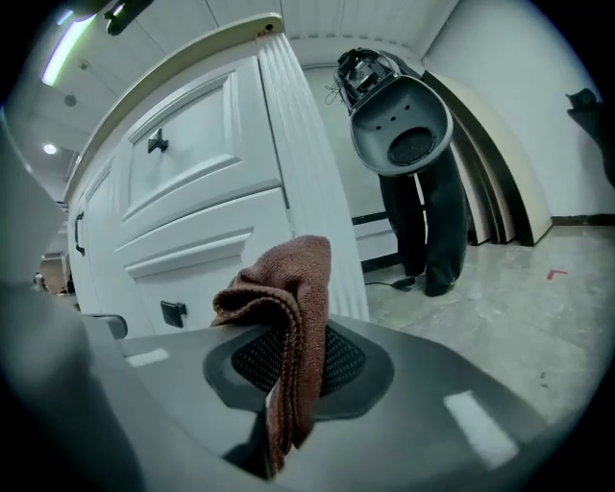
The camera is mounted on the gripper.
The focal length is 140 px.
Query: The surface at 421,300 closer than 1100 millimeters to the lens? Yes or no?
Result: yes
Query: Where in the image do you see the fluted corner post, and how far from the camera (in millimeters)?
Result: 307,174, 119 millimeters
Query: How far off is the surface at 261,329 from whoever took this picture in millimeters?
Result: 70 millimeters, roughly.
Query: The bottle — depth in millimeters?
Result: I can't find the bottle in this picture.
